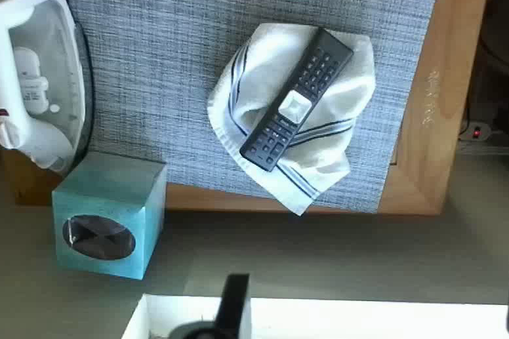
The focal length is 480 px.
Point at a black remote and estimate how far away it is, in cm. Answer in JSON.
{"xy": [327, 56], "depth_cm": 58.4}
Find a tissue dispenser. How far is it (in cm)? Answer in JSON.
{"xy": [108, 198], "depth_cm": 58.4}
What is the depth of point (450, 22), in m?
0.61
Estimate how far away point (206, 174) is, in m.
0.70
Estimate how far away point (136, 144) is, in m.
0.68
